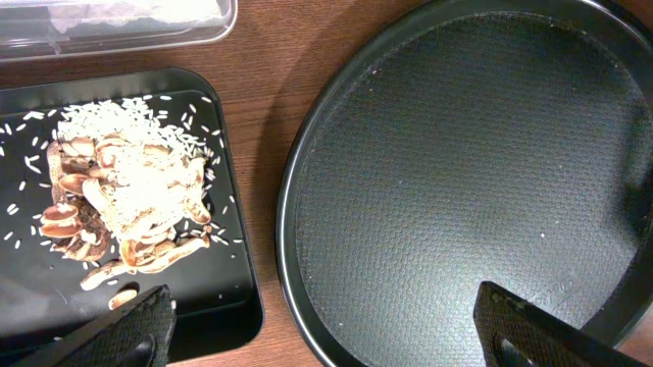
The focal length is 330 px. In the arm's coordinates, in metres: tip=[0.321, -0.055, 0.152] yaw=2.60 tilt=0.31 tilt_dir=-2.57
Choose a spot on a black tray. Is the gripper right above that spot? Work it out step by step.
Black tray: pixel (48, 307)
Going straight down, the gripper lands at: (296, 193)
Offset right in the image ≈ -0.181 m
Offset up in the image ≈ -0.082 m
Image right, in the arm's axes = (cos(yaw), sin(yaw)) = (cos(2.60), sin(2.60)) = (-0.857, 0.516)
Image up, in the arm's axes = (-sin(yaw), cos(yaw)) = (-0.516, -0.857)
Move = offset right · image right + offset up · image up = -0.181 · (-0.857, 0.516) + (-0.082) · (-0.516, -0.857) = (0.197, -0.023) m
Target = tip + move = (0.321, -0.055) + (0.197, -0.023) = (0.518, -0.078) m
Length of the move = √(0.197² + (-0.023)²) = 0.198 m
Lined up (within 0.02 m)? 0.198 ≥ 0.02, so no
